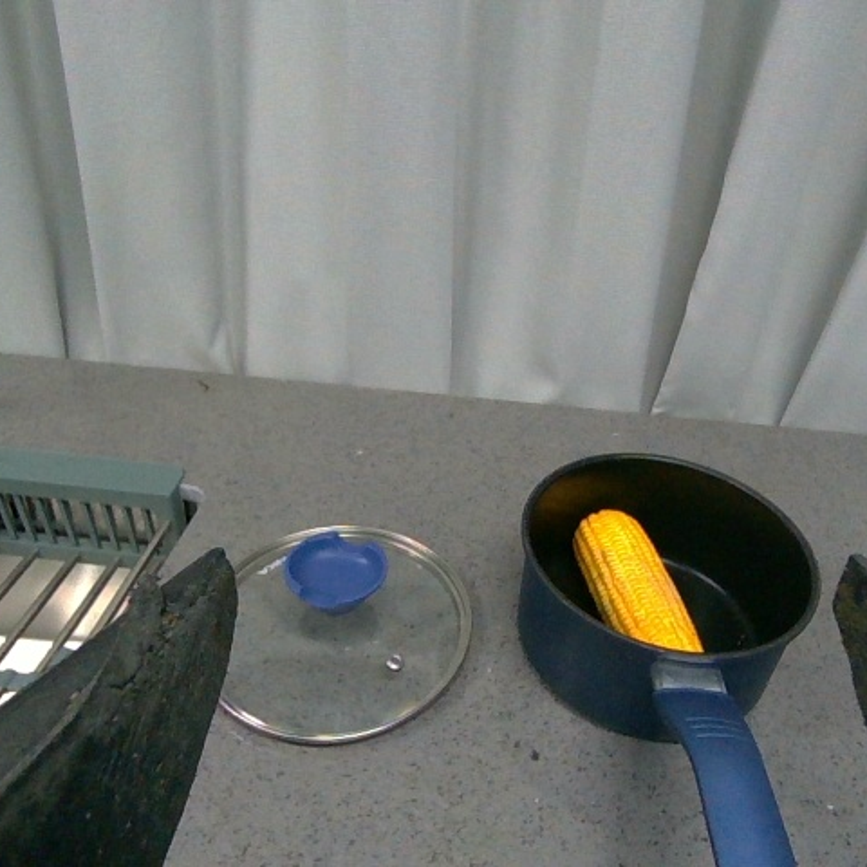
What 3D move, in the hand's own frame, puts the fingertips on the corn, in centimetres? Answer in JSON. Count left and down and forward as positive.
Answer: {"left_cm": -8.9, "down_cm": 21.5, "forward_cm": 24.0}
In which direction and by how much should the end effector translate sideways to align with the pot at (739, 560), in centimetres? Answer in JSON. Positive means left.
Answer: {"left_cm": -17.4}
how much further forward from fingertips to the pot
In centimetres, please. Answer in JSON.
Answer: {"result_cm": 29.8}
